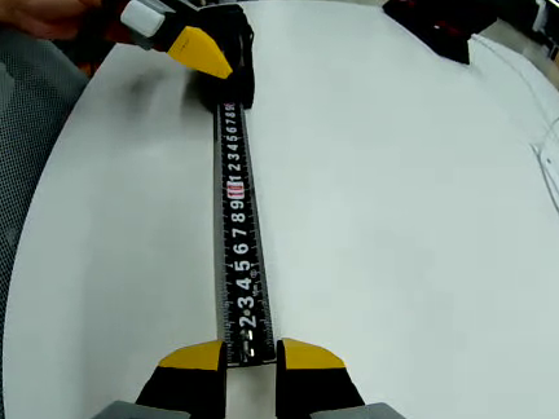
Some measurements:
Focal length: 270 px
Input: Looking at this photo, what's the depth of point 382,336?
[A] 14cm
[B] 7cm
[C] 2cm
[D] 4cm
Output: A
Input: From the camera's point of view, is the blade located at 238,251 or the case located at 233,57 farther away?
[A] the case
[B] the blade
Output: A
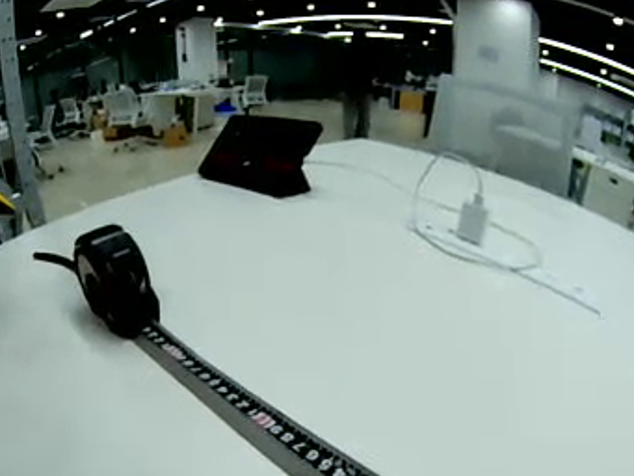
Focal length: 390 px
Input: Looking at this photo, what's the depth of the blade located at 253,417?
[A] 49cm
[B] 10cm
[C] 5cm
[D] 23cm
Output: D
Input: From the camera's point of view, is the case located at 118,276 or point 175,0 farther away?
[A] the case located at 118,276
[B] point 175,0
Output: B
